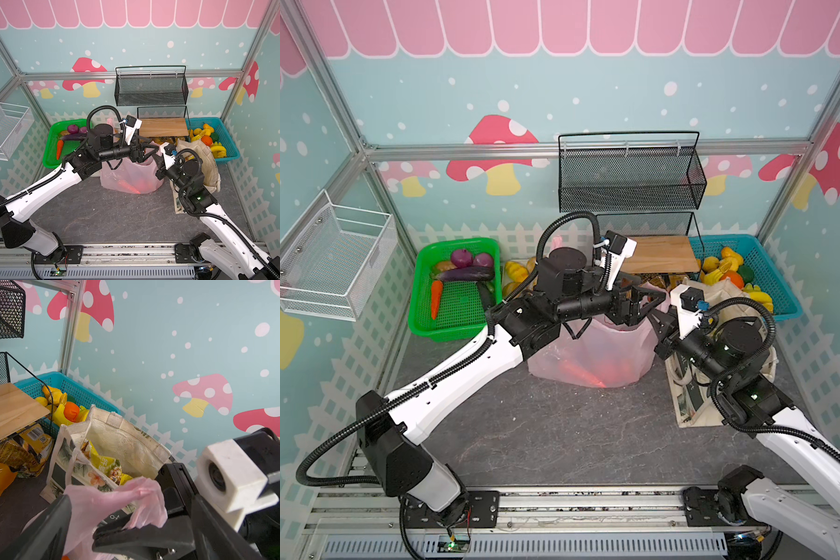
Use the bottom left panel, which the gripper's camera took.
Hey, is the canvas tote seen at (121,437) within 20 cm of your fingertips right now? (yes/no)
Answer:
No.
